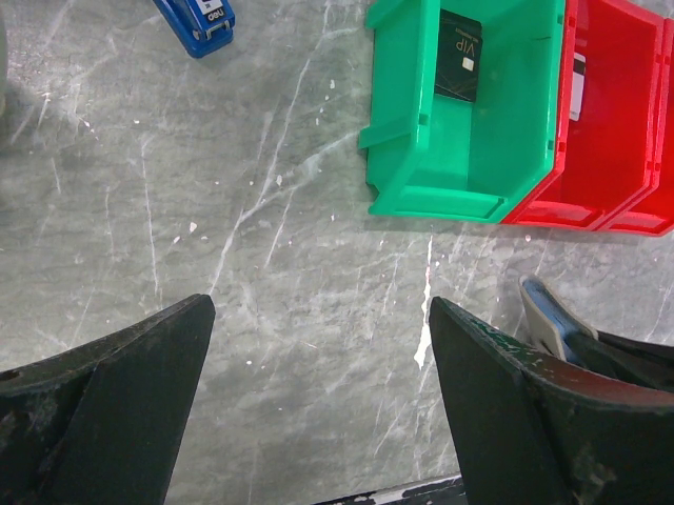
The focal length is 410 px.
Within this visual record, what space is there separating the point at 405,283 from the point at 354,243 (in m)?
0.059

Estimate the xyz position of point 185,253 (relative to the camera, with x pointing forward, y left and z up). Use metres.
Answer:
(0.269, 0.098, 0.001)

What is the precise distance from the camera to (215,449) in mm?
287

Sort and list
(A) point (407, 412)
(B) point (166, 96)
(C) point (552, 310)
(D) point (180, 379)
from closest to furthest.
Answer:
(D) point (180, 379)
(B) point (166, 96)
(C) point (552, 310)
(A) point (407, 412)

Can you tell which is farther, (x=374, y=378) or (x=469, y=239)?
(x=469, y=239)

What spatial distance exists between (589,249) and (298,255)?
0.331m

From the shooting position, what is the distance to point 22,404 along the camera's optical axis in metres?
0.062

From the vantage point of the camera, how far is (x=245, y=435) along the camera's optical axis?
295 mm

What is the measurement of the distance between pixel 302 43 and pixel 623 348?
12.21 inches

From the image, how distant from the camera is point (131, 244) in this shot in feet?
0.837

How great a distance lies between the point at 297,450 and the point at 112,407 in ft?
0.835

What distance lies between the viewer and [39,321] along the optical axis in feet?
0.780

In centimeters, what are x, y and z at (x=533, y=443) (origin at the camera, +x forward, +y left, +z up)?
(7.7, -3.7, -3.6)

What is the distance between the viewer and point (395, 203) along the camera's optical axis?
0.945 ft

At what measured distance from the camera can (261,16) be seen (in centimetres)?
27.8

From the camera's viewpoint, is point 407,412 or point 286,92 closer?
point 286,92

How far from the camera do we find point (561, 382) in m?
0.075

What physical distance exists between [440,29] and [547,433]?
13.16 inches

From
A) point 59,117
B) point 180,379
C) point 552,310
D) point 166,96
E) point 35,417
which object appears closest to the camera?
point 35,417

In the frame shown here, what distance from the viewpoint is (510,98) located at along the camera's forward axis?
0.322 m

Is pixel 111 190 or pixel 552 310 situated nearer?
pixel 111 190

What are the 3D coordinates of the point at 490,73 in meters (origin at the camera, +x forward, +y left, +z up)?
(0.341, -0.128, 0.152)

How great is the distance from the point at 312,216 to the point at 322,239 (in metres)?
0.019
